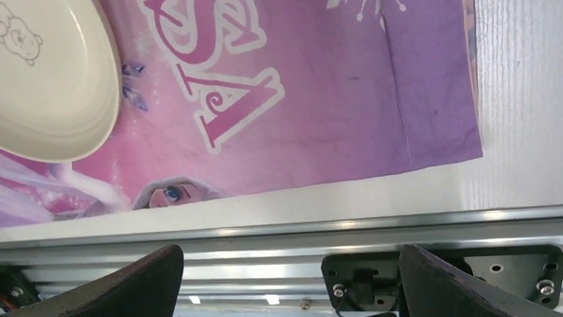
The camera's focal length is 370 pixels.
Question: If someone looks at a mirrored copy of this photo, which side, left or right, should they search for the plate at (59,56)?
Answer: Right.

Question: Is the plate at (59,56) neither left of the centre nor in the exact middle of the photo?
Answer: No.

